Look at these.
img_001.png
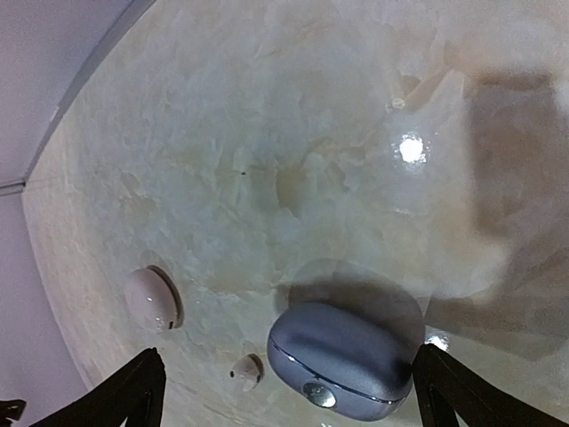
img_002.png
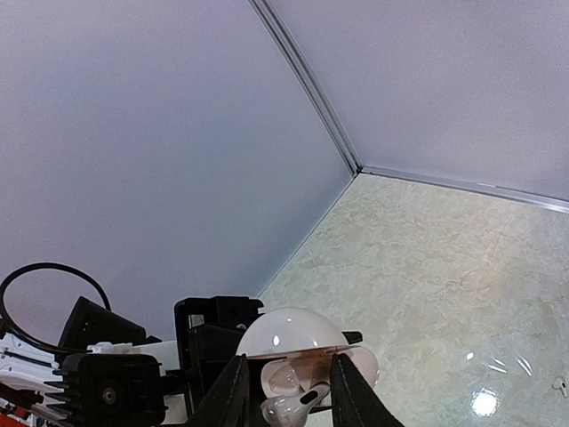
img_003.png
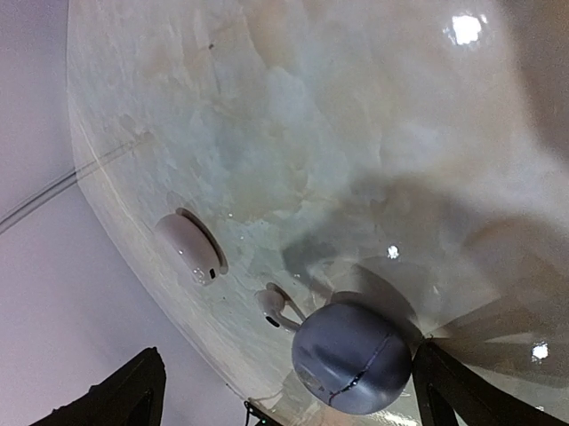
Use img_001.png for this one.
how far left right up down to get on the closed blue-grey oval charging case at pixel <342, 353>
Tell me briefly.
You'd go 0.7 inches right and 0.0 inches up.
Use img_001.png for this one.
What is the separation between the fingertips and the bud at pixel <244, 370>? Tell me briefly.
Something like 3.2 inches.
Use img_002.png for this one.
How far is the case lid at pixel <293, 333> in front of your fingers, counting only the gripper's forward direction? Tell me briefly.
The case lid at pixel <293, 333> is 0.4 inches ahead.
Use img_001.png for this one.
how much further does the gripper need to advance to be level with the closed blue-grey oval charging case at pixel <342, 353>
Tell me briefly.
Something like 0.2 inches.
